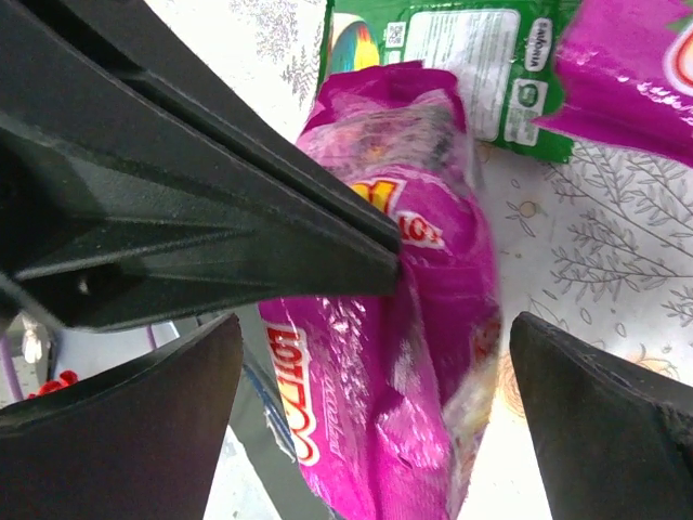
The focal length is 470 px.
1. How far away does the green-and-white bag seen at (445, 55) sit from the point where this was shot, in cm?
22.6
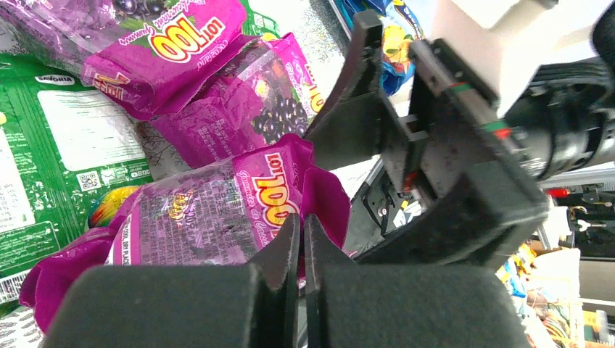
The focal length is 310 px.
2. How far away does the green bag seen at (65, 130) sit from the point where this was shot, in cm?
20.6
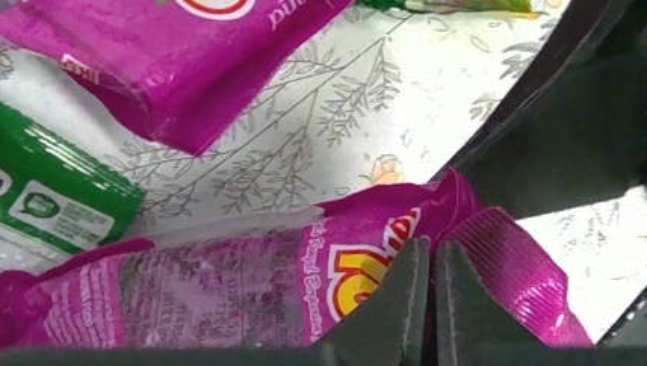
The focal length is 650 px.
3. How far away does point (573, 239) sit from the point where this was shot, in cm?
33.4
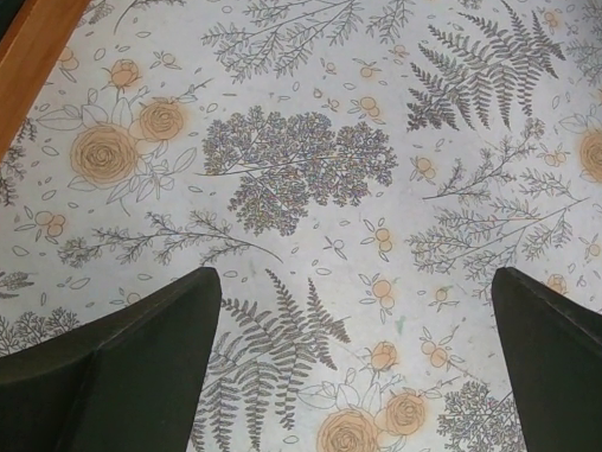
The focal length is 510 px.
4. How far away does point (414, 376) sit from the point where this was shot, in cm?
33.4
